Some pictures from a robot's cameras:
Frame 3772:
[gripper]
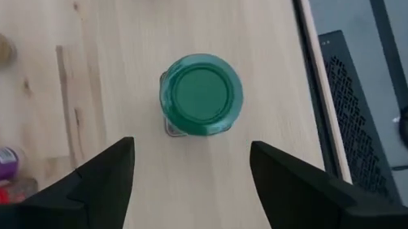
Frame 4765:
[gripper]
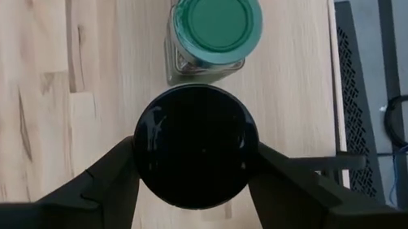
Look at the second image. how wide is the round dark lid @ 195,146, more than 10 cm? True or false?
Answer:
false
